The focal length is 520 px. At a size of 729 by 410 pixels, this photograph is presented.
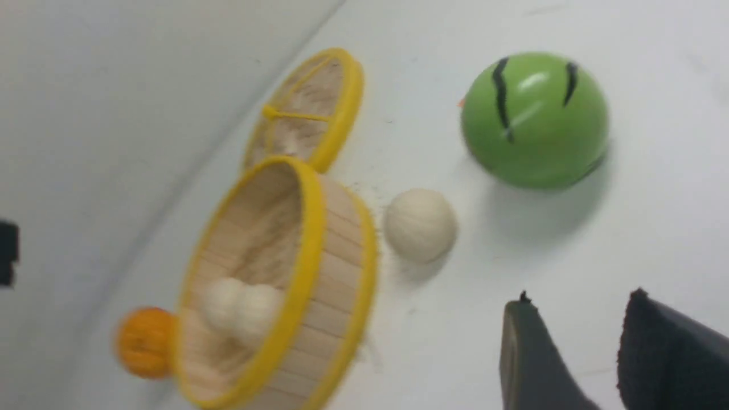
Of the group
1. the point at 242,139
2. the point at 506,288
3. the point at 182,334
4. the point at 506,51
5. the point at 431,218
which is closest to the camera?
the point at 506,288

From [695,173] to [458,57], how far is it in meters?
0.233

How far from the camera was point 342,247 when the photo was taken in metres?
0.370

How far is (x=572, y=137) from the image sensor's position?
23.7cm

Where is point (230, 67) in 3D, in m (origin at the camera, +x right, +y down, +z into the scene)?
(-0.205, -0.209, 0.736)

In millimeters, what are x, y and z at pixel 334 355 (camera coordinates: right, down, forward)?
(-29, 99, 363)

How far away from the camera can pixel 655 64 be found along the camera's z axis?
0.279m

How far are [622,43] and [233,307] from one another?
345 mm

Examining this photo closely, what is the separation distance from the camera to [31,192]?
2.630 ft

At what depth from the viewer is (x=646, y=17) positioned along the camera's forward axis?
300mm

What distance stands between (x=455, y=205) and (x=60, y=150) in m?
0.679

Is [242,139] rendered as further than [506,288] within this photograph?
Yes

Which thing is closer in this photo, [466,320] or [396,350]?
[466,320]

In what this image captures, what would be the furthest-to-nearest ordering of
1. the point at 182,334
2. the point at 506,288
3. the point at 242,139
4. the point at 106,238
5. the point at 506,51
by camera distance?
the point at 106,238, the point at 242,139, the point at 182,334, the point at 506,51, the point at 506,288

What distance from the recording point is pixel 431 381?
12.15 inches

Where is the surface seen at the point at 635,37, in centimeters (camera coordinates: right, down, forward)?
(15.0, -10.1, 29.8)

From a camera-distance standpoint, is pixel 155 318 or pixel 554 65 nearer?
pixel 554 65

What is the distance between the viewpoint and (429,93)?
1.420 feet

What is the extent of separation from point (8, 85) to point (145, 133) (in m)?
0.179

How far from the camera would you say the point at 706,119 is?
243 mm

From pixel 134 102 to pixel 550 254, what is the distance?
0.672 metres

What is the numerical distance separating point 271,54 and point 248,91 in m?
0.068

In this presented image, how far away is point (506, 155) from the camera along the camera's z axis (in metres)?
0.247
